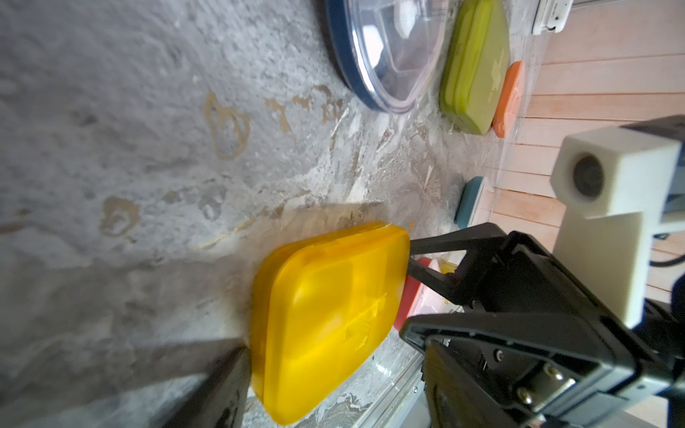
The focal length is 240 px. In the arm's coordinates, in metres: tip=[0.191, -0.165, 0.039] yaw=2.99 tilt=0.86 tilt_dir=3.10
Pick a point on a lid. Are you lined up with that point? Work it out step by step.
Lid: pixel (386, 34)
Where the gripper would land if lowered straight down: (322, 343)
Gap right in the image: about 0.046 m
Gap up in the image: about 0.110 m
Image right, in the arm's axes = (cos(yaw), sin(yaw)) = (cos(2.99), sin(2.99)) = (-0.989, 0.151)
Image up, in the arm's axes = (-sin(yaw), cos(yaw)) = (-0.151, -0.989)
Move = gap right * image right + gap up * image up = 0.046 * (-0.989, 0.151) + 0.110 * (-0.151, -0.989) = (-0.062, -0.102) m
Target = tip + move = (0.191, -0.165) + (-0.062, -0.102) = (0.129, -0.267) m
Length of the move = sqrt((-0.062)^2 + (-0.102)^2) = 0.119 m
Lined up (within 0.02 m)? 0.119 >= 0.02, so no
